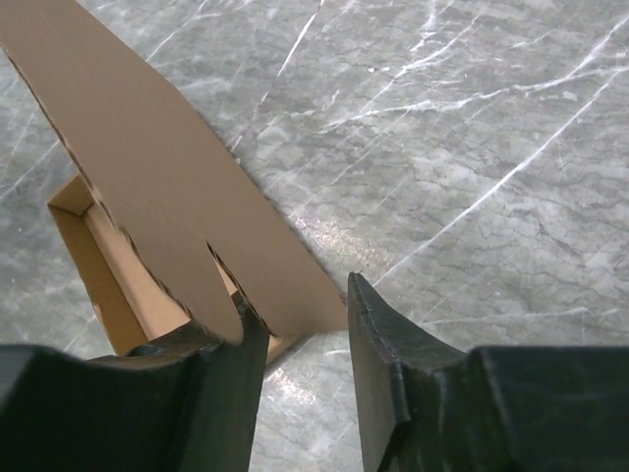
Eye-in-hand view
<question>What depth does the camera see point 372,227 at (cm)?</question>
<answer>25.5</answer>
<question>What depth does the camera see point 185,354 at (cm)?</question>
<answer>7.2</answer>
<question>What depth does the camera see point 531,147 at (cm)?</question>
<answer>24.2</answer>
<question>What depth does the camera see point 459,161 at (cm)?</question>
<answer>25.2</answer>
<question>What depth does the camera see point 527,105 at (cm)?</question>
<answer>25.0</answer>
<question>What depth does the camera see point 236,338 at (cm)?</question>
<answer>9.2</answer>
